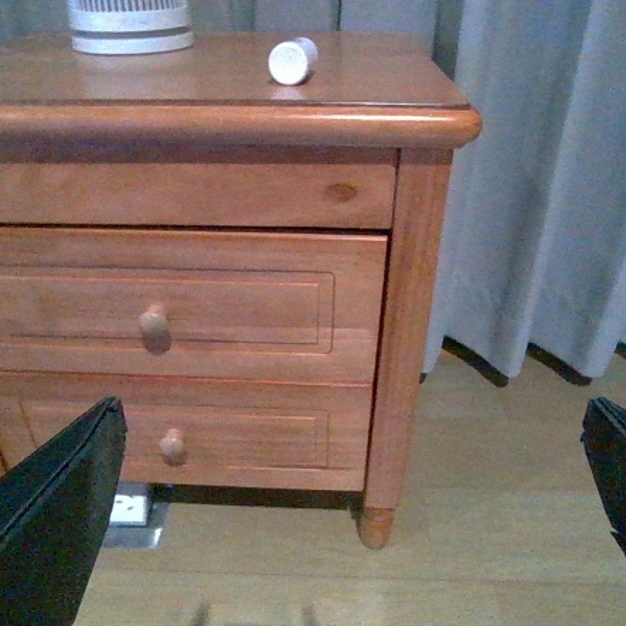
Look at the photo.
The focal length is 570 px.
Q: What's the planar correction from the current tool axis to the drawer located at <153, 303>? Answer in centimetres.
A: left by 13.4 / down by 17.2
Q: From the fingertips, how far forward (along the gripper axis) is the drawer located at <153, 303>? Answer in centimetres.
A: 32.4
